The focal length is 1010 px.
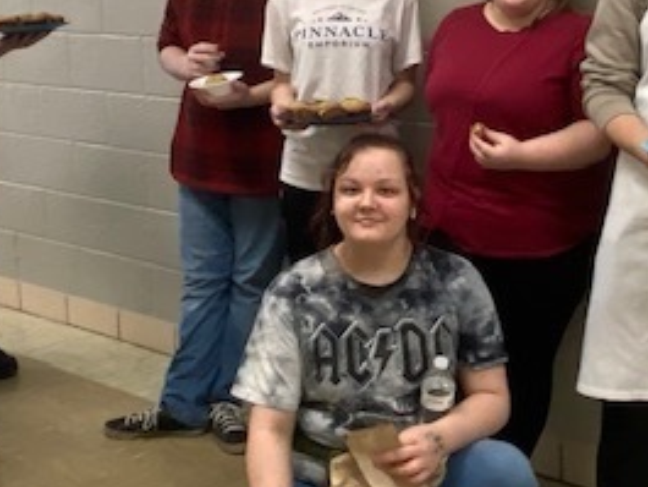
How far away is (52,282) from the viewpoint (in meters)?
3.72

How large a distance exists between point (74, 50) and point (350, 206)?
199 cm

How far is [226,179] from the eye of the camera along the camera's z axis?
265 centimetres

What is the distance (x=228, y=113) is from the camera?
8.59 feet

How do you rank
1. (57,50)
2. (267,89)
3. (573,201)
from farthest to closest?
1. (57,50)
2. (267,89)
3. (573,201)

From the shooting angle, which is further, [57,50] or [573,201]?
[57,50]

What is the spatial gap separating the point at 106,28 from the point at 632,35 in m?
1.96

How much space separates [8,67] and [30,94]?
0.14 metres

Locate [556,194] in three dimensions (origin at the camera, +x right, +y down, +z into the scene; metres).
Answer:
(0.47, -0.10, 2.03)

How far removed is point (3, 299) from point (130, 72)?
1.17 metres

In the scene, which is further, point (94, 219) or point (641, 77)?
point (94, 219)

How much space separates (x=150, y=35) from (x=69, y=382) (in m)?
1.11

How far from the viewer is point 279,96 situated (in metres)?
2.35

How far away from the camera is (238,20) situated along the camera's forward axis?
8.41 ft

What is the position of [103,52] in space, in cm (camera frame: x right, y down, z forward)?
(-72, -63, 330)

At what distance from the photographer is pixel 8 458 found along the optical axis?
2.71 m

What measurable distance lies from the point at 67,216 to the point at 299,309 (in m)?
2.00

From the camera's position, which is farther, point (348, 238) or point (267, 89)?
point (267, 89)

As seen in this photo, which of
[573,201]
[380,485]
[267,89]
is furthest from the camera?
[267,89]

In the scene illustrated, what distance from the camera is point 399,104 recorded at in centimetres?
233

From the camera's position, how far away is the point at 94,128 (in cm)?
342

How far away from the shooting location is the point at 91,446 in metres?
2.76

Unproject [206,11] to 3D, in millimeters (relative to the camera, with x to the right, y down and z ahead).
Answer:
(-305, -606, 2600)
